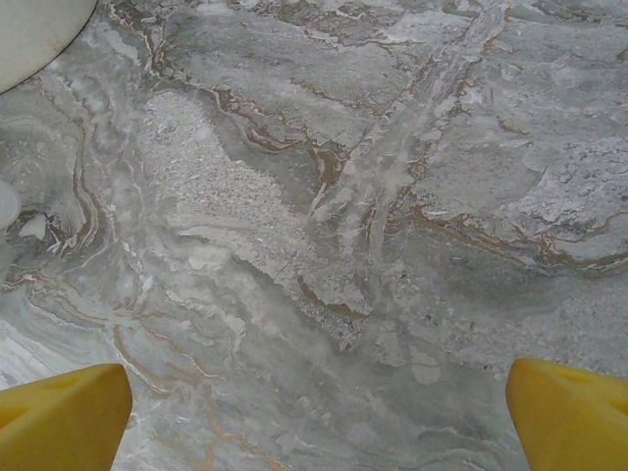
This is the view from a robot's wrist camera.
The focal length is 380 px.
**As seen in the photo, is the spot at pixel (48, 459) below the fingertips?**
Yes.

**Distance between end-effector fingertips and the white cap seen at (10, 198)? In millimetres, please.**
232 millimetres, roughly.

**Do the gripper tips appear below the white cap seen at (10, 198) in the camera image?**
Yes.

